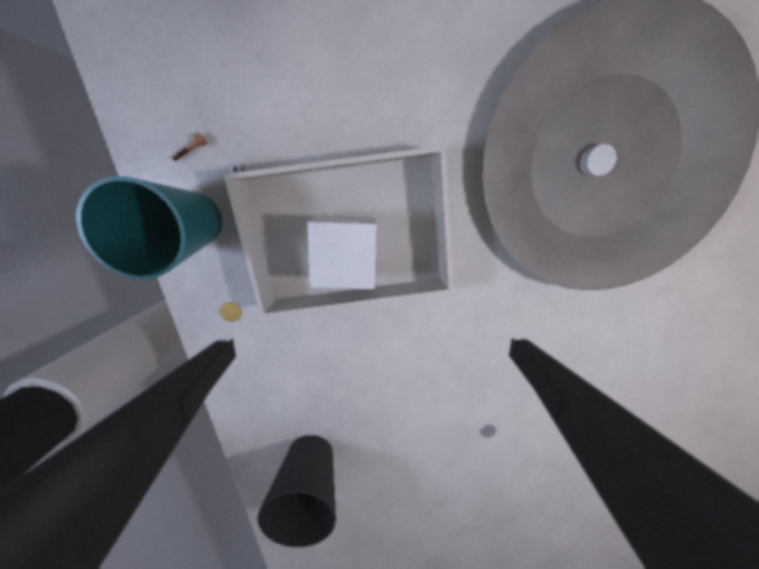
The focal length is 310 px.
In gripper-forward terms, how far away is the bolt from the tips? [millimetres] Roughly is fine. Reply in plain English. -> 218 mm.
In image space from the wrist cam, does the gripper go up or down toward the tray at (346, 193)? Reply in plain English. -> I'd say up.
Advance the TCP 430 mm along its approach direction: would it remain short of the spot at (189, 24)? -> Nope
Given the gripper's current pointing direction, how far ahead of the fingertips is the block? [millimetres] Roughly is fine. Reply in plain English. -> 163 mm forward.
